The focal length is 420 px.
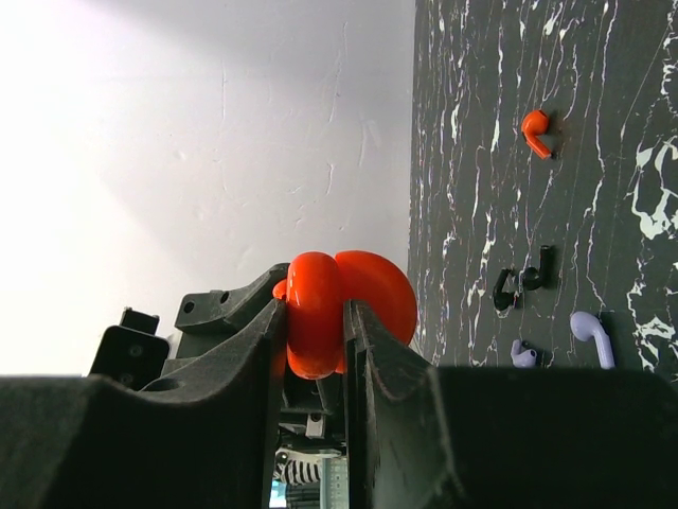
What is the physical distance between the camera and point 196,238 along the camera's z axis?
2.600ft

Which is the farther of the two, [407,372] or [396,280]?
[396,280]

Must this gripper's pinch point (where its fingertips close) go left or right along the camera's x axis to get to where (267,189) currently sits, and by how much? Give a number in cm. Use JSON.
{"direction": "left", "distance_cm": 12.4}

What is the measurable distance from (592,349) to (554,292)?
0.047 m

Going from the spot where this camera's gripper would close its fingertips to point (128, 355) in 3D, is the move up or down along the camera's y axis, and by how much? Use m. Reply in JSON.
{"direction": "down", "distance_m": 0.044}

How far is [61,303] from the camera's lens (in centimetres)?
83.4

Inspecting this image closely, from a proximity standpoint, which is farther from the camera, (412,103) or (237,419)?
(412,103)

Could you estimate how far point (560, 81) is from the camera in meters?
0.245

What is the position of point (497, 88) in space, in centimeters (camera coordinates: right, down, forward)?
(13.0, -13.9, 34.0)

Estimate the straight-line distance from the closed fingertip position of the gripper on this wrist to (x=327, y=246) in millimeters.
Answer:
651

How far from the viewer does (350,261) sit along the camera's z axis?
0.162 meters

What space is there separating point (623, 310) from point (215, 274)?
726 millimetres

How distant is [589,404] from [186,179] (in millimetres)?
798

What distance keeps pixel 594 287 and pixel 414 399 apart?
0.218 m

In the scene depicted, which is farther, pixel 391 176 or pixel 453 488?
pixel 391 176

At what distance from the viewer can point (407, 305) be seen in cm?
16.2

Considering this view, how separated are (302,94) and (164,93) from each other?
0.236 meters

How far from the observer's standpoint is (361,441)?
0.090 metres

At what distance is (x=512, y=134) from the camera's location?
31.4cm

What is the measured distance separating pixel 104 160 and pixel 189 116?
0.585 feet

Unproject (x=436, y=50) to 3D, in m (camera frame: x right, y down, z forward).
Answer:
(0.125, -0.267, 0.531)

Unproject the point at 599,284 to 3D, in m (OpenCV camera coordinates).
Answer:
(0.134, 0.014, 0.214)

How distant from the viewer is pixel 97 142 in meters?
0.734

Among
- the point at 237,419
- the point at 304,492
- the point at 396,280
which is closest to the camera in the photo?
the point at 237,419

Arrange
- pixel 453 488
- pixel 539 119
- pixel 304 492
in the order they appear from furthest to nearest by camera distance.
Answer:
pixel 304 492
pixel 539 119
pixel 453 488

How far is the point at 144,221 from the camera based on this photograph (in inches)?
30.75

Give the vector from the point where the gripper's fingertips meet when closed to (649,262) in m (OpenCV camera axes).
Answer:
(0.143, -0.015, 0.030)
